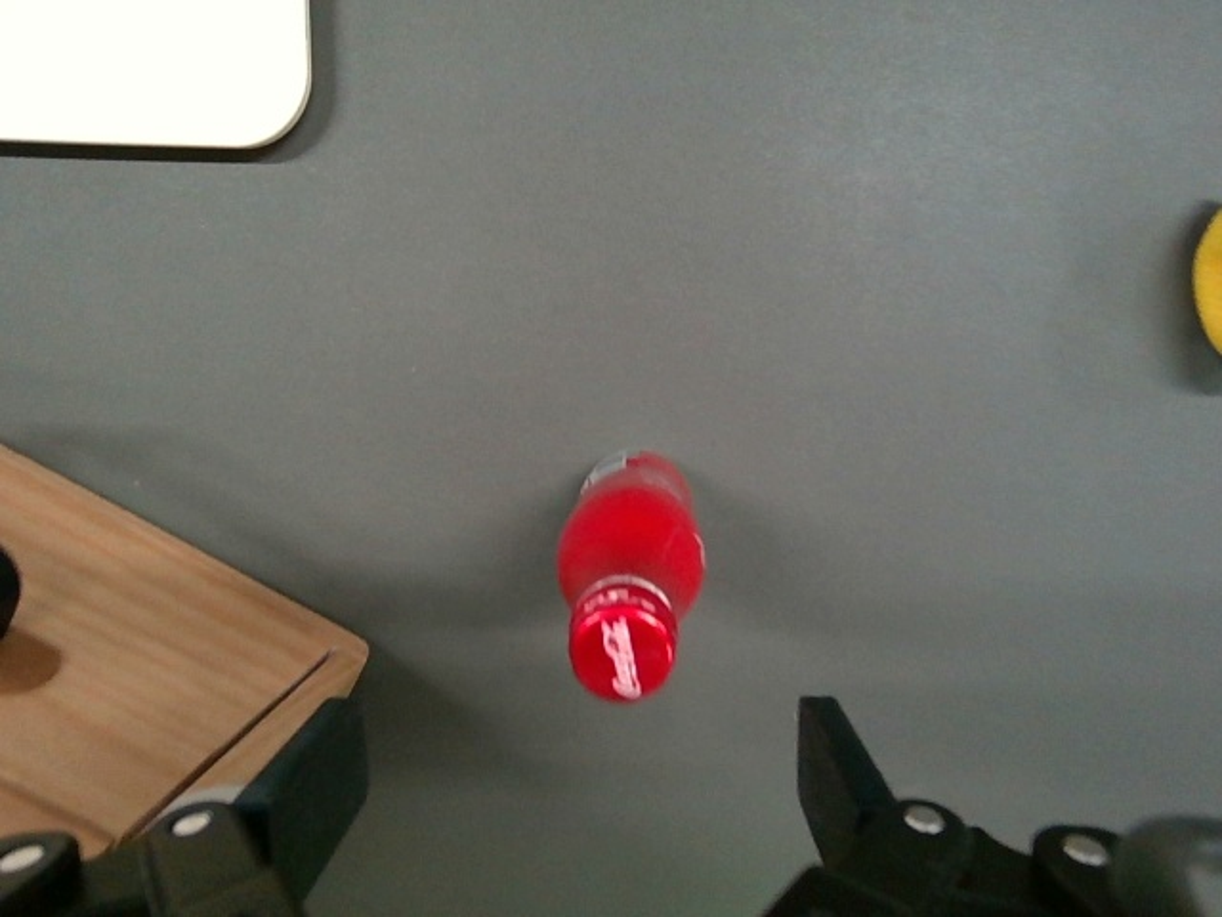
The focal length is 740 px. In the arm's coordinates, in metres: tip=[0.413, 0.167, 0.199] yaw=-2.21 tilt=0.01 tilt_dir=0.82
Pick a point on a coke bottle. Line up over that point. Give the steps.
Coke bottle: pixel (631, 554)
Going straight down, the gripper lands at: (579, 676)
Error right in the picture ~ 0.013 m
Error up in the picture ~ 0.016 m
Picture right, in the arm's axes = (cos(yaw), sin(yaw)) = (cos(-2.21), sin(-2.21)) = (-0.597, -0.803)
Picture up, in the arm's axes = (-sin(yaw), cos(yaw)) = (0.803, -0.597)
Move = error right * picture right + error up * picture up = 0.013 * (-0.597, -0.803) + 0.016 * (0.803, -0.597) = (0.005, -0.020) m
Target = tip + move = (0.413, 0.167) + (0.005, -0.020) = (0.418, 0.147) m
Distance to move = sqrt(0.005**2 + (-0.020)**2) = 0.021 m
Lined up before the move (within 0.02 m)? 0.021 >= 0.02, so no
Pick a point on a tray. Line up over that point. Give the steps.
Tray: pixel (153, 77)
Going straight down, the gripper lands at: (579, 676)
Error right in the picture ~ -0.204 m
Error up in the picture ~ 0.209 m
Picture right, in the arm's axes = (cos(yaw), sin(yaw)) = (cos(-2.21), sin(-2.21)) = (-0.597, -0.803)
Picture up, in the arm's axes = (-sin(yaw), cos(yaw)) = (0.803, -0.597)
Move = error right * picture right + error up * picture up = -0.204 * (-0.597, -0.803) + 0.209 * (0.803, -0.597) = (0.290, 0.039) m
Target = tip + move = (0.413, 0.167) + (0.290, 0.039) = (0.703, 0.206) m
Distance to move = sqrt(0.290**2 + 0.039**2) = 0.293 m
Lined up before the move (within 0.02 m)? 0.293 >= 0.02, so no
